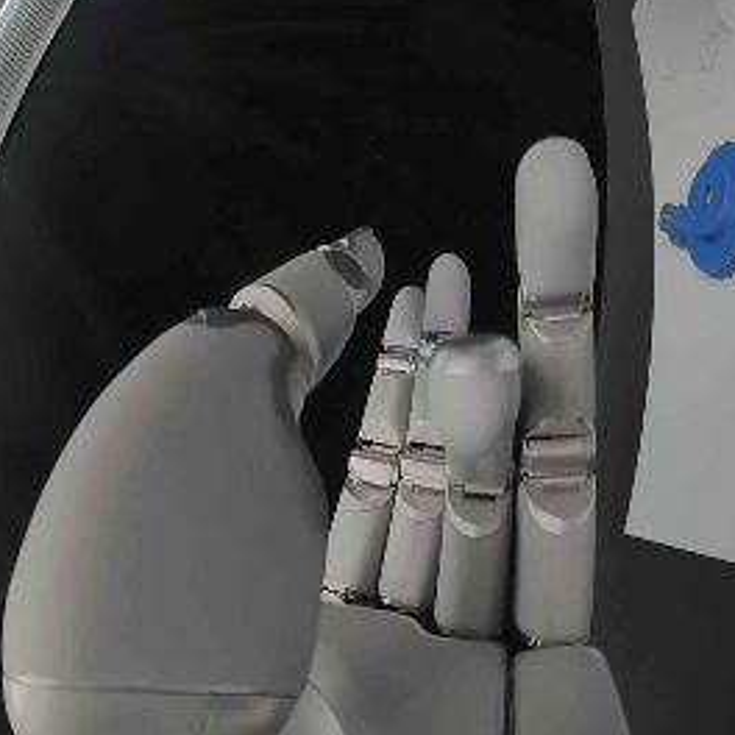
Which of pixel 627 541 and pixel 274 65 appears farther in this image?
pixel 274 65

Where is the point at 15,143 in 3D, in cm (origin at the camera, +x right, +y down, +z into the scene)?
(-117.6, -64.9, 83.4)

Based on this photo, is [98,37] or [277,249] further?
[98,37]

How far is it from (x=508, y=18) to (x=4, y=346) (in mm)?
1343

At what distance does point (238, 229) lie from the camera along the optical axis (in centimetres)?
61.0

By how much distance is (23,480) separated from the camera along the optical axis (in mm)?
610

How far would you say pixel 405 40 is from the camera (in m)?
0.626

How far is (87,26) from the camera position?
0.855m

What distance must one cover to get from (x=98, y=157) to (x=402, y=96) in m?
0.717

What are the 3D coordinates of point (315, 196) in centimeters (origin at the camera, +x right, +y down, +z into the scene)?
(-8.1, -22.8, 59.8)

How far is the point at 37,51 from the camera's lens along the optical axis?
35.44 inches

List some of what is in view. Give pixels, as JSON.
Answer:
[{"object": "gear", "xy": [711, 215]}]

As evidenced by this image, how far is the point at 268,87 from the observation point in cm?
65.1

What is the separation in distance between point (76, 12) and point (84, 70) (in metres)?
0.441

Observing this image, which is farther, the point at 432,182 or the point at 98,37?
the point at 98,37

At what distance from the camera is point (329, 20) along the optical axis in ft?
2.170

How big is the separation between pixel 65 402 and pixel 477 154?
887mm

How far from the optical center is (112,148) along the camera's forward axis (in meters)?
0.703
